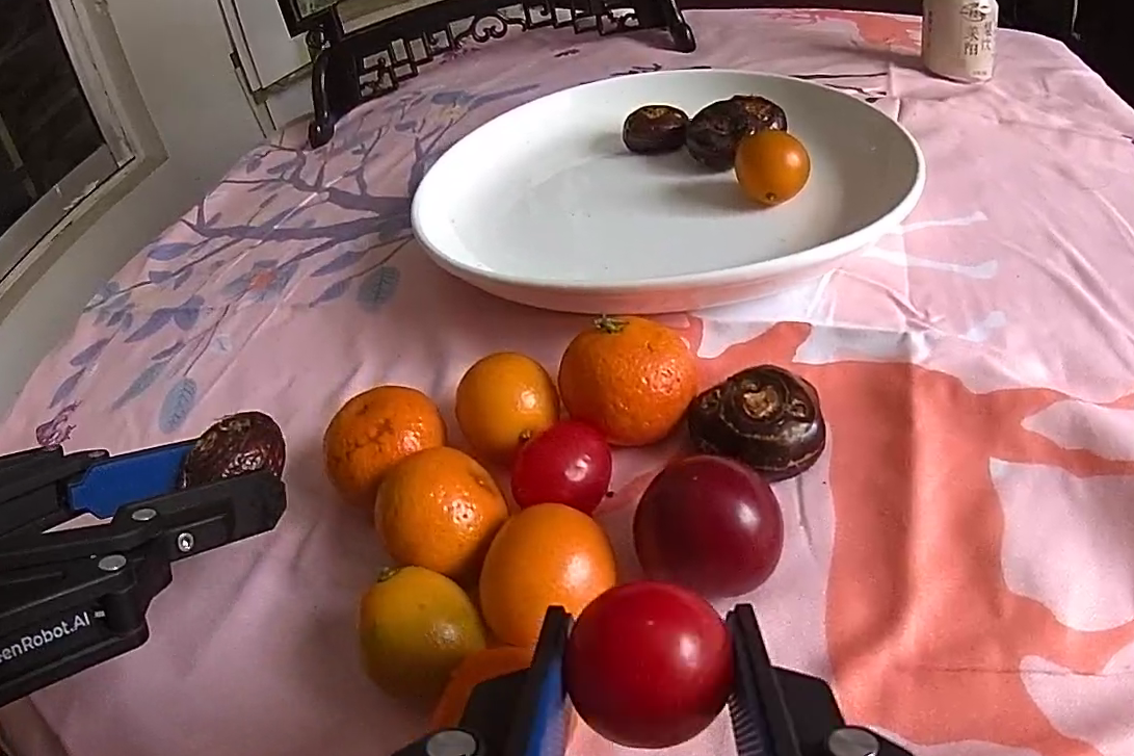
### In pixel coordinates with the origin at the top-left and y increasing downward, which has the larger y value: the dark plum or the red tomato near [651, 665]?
The red tomato

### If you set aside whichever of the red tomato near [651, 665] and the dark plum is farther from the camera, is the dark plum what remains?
No

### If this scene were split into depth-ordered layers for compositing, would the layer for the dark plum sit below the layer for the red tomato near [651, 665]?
Yes

